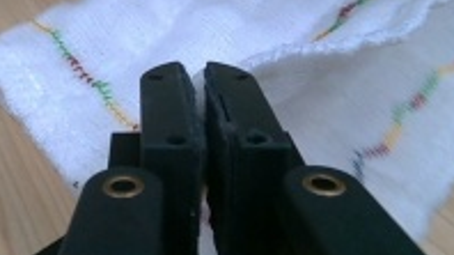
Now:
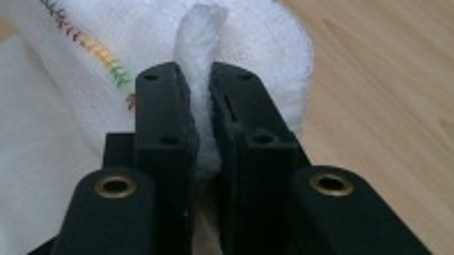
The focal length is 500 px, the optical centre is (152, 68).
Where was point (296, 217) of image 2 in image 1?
on the gripper
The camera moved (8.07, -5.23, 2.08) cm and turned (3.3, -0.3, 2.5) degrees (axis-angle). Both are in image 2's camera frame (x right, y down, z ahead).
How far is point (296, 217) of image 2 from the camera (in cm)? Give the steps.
Same point in image 1: it moves with the camera, so can't triangulate
Depth by eye ≈ 6.7 cm
